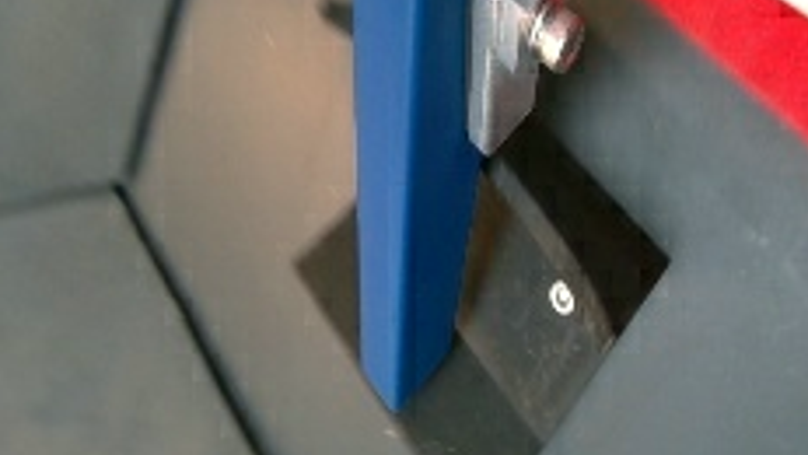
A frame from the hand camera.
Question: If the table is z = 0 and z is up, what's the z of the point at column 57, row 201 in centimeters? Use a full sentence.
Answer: The point at column 57, row 201 is 2.9 centimetres above the table.

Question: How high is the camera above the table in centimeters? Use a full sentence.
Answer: The camera is 21.1 centimetres above the table.

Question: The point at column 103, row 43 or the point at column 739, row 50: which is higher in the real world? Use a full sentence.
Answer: Of the point at column 103, row 43 and the point at column 739, row 50, the point at column 739, row 50 is higher.

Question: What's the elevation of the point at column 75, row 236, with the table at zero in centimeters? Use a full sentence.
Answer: Measured up from the table, the point at column 75, row 236 is at 2.9 centimetres.

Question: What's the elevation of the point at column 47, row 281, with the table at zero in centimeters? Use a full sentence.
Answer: Relative to the table, the height of the point at column 47, row 281 is 4.8 centimetres.

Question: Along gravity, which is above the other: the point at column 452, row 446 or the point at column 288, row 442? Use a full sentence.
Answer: The one that's higher is the point at column 452, row 446.

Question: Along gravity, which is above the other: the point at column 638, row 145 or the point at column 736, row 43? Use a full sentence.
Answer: The one that's higher is the point at column 736, row 43.

